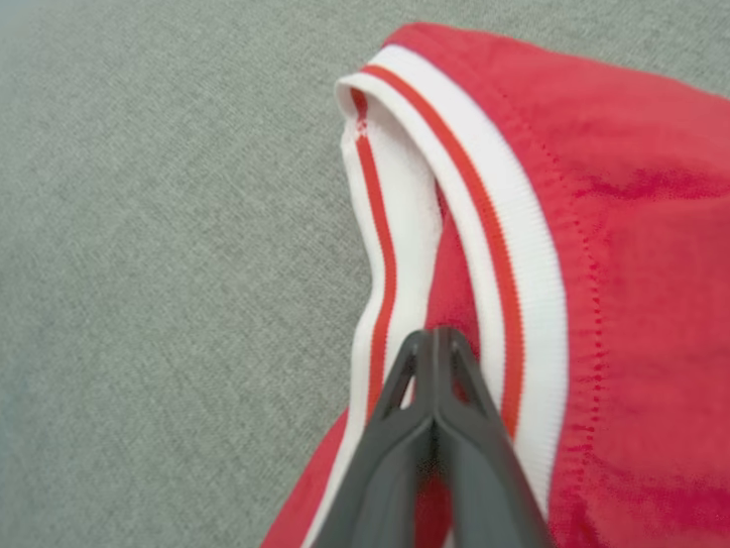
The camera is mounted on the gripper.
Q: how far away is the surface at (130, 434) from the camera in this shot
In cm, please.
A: It's about 15.2 cm away.
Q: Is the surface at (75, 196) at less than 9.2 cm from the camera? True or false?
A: False.
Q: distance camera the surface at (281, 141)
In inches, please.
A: Its depth is about 7.3 in.
